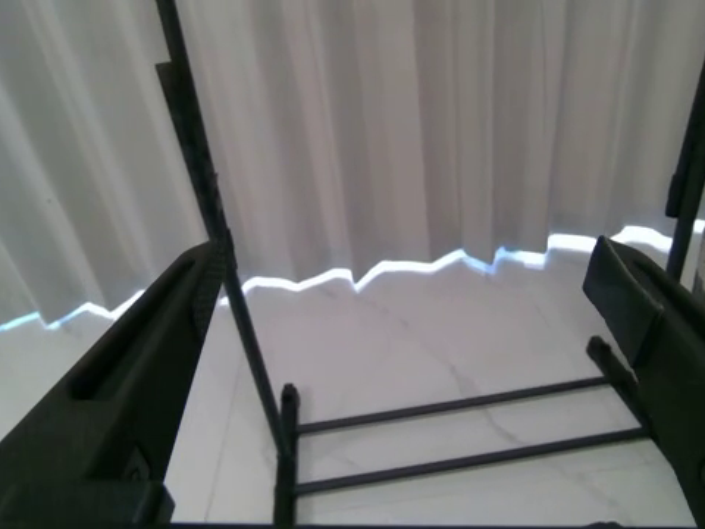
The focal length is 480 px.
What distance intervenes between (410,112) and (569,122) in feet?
1.431

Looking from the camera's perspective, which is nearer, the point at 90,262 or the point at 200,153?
the point at 200,153

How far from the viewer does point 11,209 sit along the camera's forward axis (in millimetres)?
1254

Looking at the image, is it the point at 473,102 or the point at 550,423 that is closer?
the point at 550,423

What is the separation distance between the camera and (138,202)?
125.1 centimetres

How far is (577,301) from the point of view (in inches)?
49.55

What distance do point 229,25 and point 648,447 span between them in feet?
3.965

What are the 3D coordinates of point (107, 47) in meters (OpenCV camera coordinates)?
(-0.533, -0.475, 1.063)

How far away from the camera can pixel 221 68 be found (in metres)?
1.106

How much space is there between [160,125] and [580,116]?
1.069 metres

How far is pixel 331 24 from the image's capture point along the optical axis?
1074mm

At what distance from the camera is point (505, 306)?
4.239 feet

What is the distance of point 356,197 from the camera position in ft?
4.263

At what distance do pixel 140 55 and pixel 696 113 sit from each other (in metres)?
1.069

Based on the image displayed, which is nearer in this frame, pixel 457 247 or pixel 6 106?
pixel 6 106

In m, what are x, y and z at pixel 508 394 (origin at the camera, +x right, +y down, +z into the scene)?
(0.339, 0.280, 1.018)

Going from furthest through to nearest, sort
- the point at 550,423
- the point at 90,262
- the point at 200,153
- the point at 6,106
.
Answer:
the point at 90,262 > the point at 6,106 > the point at 550,423 > the point at 200,153

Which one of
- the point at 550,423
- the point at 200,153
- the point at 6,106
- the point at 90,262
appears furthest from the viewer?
the point at 90,262

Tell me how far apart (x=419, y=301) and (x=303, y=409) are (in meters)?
0.466

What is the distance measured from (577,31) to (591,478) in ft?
3.259

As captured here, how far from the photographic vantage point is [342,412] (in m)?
1.036

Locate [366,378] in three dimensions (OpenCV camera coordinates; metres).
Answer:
(0.035, 0.265, 1.115)

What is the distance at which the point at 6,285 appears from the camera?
137.7 centimetres
